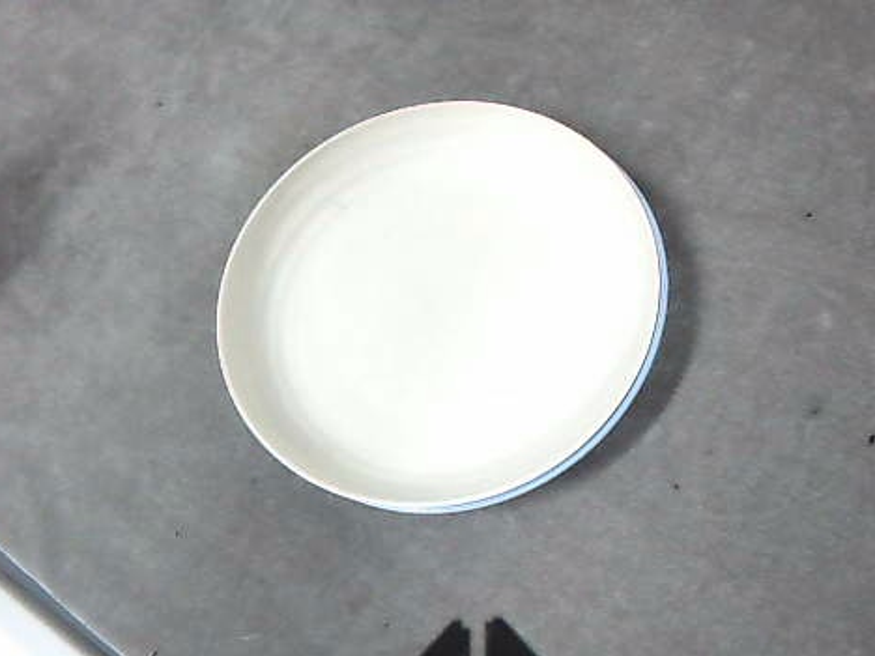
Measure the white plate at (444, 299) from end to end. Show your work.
Actual size ≈ 20.1 cm
Opposite edges: (346, 496), (537, 115)
Apparent size = √((537 - 346)² + (496 - 115)²) = 426 px
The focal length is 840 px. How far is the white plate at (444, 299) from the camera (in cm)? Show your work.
Distance = focal length · actual size / apparent size = 840 · 20.1 / 426 = 39.6 cm
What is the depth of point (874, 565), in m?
0.33
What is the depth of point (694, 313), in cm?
37.8
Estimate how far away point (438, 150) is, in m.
0.42
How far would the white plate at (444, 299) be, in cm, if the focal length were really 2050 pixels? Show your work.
Distance = focal length · actual size / apparent size = 2050 · 20.1 / 426 = 96.7 cm
